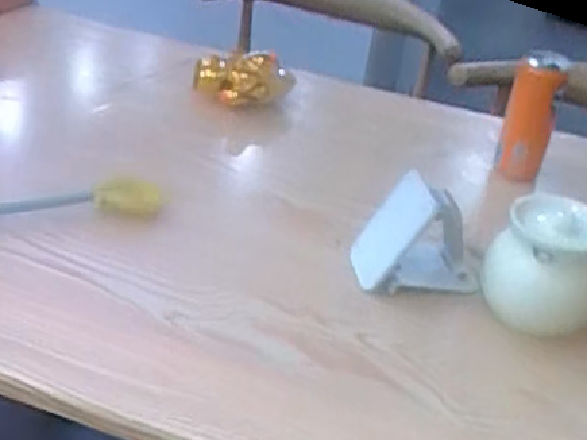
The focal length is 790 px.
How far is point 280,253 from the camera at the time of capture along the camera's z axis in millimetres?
768

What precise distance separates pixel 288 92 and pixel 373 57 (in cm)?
117.0

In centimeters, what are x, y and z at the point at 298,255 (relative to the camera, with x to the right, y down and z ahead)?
(0.5, 3.5, 77.0)

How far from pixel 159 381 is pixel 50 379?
0.276 feet

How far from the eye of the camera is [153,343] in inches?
25.75

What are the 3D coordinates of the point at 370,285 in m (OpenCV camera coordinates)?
(0.071, 0.060, 0.734)

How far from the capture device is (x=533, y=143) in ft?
3.020

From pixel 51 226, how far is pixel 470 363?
0.416 meters

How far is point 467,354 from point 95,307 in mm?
327

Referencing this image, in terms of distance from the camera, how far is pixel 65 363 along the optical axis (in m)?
0.635

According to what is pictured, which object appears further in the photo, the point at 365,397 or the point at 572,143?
the point at 572,143

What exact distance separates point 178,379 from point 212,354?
38 millimetres

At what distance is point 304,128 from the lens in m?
0.996

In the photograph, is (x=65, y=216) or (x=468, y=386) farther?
(x=65, y=216)

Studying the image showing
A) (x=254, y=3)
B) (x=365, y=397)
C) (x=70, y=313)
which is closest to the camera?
(x=365, y=397)

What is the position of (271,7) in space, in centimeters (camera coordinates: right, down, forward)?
(-4.1, -40.5, 151.3)

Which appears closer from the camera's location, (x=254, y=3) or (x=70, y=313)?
(x=70, y=313)

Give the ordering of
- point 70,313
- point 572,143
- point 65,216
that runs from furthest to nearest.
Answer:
1. point 572,143
2. point 65,216
3. point 70,313

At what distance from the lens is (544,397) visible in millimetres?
656

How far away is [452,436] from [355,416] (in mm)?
76

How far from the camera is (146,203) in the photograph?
2.589 ft

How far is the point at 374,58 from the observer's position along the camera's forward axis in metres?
2.129

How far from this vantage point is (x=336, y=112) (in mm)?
996
